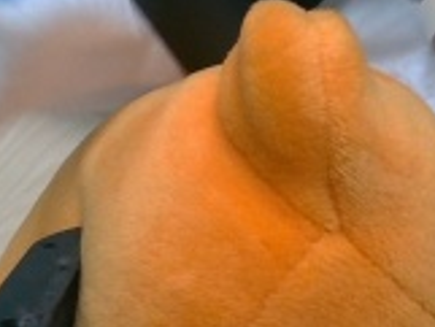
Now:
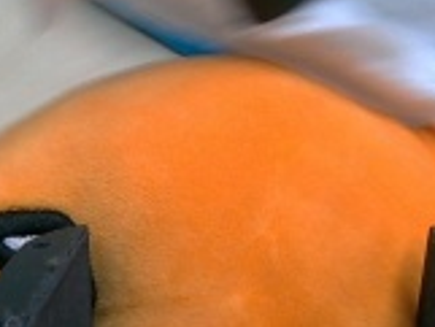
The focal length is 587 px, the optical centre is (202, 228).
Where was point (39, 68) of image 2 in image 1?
[11, 174]
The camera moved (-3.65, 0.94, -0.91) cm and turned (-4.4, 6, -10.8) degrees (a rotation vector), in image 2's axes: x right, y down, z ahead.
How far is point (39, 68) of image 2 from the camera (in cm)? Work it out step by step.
Match in image 1: (11, 174)
Lens distortion: small
Without the rotation = (11, 174) rotated by (4.4, -6, 10.8) degrees = (-43, 82)
Shift in x = -43 - 39 = -82 px
Pixels from centre = -43 - 202 = -245 px
Depth = (focal length · move right - pixels from centre · move ahead) / shift = (587 · (-3.65) - (-245) · (-0.91)) / (-82) = (-2142.55 - 222.95) / (-82) = -2365.5 / (-82) = 28.8 cm
